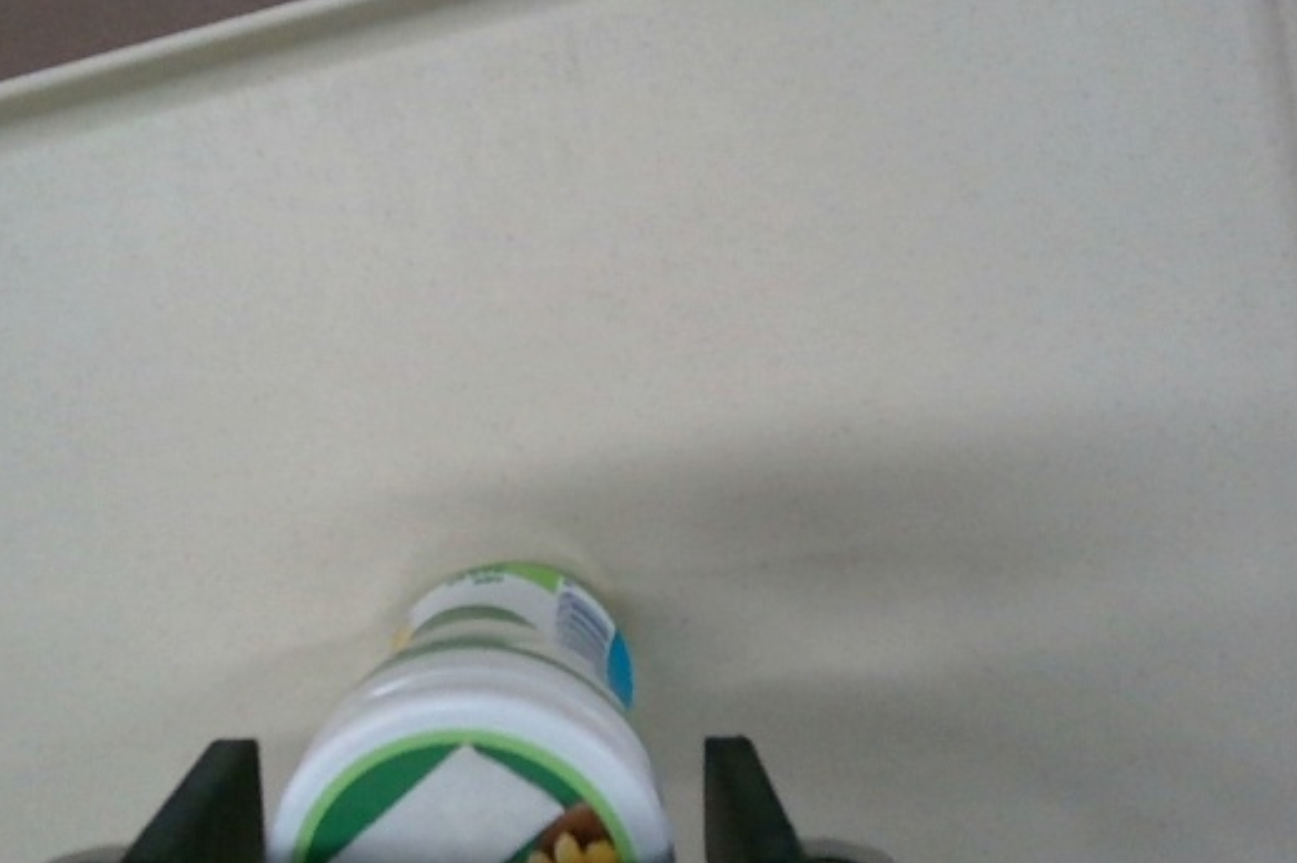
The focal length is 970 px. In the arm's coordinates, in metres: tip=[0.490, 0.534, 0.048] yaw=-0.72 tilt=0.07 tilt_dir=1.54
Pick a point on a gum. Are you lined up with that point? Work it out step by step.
Gum: pixel (475, 846)
Where the gripper would land: (485, 762)
Gap right in the image ≈ 0.001 m
Gap up in the image ≈ -0.002 m
Image right, in the arm's axes = (cos(yaw), sin(yaw)) = (cos(-0.72), sin(-0.72)) = (0.752, -0.659)
Image up, in the arm's axes = (-sin(yaw), cos(yaw)) = (0.659, 0.752)
Move = gap right × image right + gap up × image up = 0.001 × (0.752, -0.659) + (-0.002) × (0.659, 0.752) = (-0.001, -0.002) m
New position = tip + move = (0.490, 0.534) + (-0.001, -0.002) = (0.489, 0.532) m
Length of the move = √((-0.001)² + (-0.002)²) = 0.002 m
Lined up (within 0.02 m)? 0.002 < 0.02, so yes
